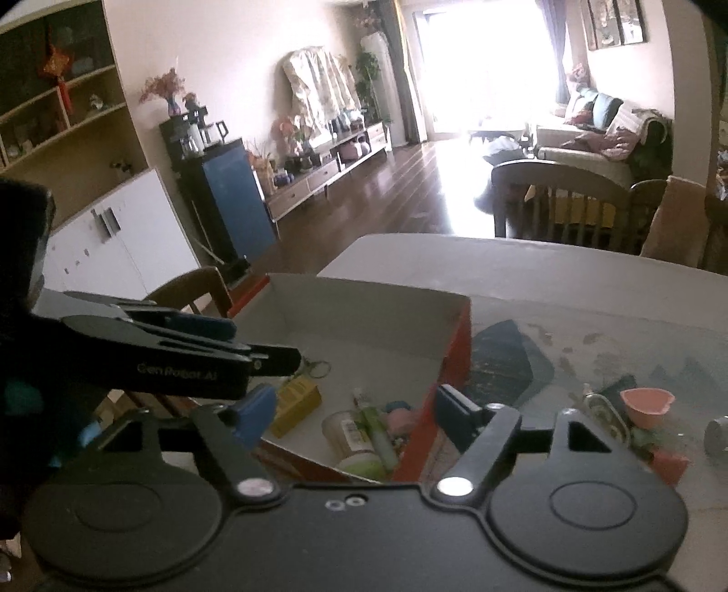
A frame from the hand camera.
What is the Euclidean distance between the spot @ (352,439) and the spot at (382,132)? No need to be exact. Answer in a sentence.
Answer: From the spot @ (352,439) to the spot at (382,132) it is 442 cm.
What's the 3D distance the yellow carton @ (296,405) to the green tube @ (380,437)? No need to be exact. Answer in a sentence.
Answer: The direct distance between the yellow carton @ (296,405) and the green tube @ (380,437) works out to 10 cm.
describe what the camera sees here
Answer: A black gripper faces a dining table with an open box of small items and a few loose objects beside it, with a bright living room behind.
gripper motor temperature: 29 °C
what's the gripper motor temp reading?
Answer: 29 °C
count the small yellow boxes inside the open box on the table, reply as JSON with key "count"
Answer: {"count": 1}
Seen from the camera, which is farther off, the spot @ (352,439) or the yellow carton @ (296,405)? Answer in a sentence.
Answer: Comparing the yellow carton @ (296,405) and the spot @ (352,439), the more distant object is the yellow carton.
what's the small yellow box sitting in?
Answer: the open box with red sides
